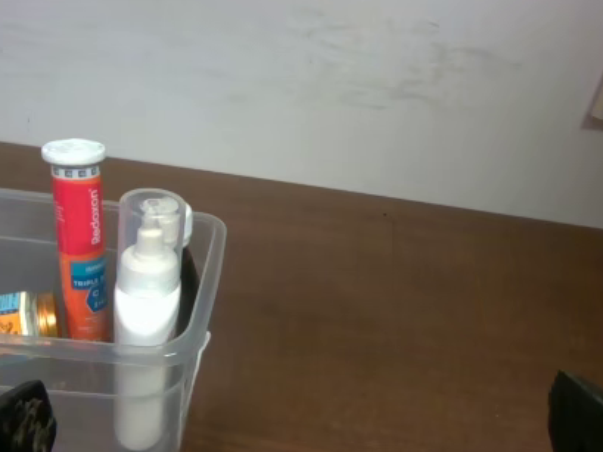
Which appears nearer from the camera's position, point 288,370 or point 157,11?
point 288,370

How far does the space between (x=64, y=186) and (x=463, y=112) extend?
468mm

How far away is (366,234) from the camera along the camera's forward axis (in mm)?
531

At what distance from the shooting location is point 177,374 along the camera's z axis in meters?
0.218

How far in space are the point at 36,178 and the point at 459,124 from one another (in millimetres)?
500

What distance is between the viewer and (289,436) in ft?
0.949

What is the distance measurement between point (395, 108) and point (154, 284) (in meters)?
0.435

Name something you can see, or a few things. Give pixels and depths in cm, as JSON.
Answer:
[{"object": "tube", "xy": [78, 237], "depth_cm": 28.0}]

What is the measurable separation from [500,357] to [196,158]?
42.1 cm

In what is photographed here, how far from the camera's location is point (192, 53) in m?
0.555

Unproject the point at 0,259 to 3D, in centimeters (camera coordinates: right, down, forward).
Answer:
(-20.6, 2.3, 31.8)

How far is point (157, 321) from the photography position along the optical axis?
22.1 cm

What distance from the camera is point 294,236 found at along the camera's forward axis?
0.504 metres

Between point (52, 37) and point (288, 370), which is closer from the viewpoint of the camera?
point (288, 370)

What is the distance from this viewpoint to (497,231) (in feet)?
1.930

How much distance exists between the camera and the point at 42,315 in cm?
28.8

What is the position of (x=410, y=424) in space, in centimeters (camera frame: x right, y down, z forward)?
(7.1, 13.0, 31.2)

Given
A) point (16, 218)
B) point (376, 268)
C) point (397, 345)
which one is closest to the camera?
point (16, 218)
